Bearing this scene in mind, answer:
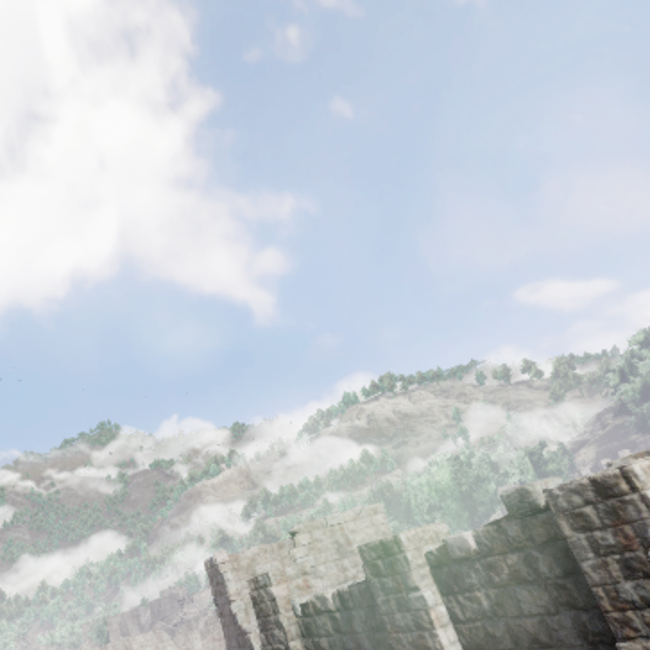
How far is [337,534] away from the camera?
71.2 feet

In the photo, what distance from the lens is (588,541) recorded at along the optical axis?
26.3 ft

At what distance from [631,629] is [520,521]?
6.48 ft

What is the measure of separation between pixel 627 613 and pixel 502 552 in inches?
80.3

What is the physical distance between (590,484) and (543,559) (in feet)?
5.44

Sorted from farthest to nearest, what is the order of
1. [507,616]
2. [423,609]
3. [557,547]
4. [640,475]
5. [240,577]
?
[240,577] > [423,609] > [507,616] > [557,547] > [640,475]

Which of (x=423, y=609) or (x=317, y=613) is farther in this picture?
(x=317, y=613)

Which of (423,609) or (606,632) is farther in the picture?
(423,609)

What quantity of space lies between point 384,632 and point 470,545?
319 cm

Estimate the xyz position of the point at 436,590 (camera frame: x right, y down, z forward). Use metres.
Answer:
(1.90, 4.82, 10.26)

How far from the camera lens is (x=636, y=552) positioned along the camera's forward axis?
7.58 meters

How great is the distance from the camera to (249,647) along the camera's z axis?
20762 mm

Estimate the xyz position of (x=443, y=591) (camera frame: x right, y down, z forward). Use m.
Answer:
(2.02, 4.83, 10.23)

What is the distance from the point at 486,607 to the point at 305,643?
18.9 feet

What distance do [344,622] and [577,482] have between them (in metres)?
6.68

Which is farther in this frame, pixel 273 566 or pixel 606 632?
pixel 273 566

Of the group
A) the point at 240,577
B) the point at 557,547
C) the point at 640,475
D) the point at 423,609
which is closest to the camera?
the point at 640,475

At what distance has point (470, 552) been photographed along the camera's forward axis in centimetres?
976

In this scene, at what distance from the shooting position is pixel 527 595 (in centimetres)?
905

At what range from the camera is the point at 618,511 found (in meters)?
7.75

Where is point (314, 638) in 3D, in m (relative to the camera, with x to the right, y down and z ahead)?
(-0.32, 7.52, 13.05)

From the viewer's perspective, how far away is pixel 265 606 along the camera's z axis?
1392 cm

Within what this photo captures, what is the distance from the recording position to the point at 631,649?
7.55 meters
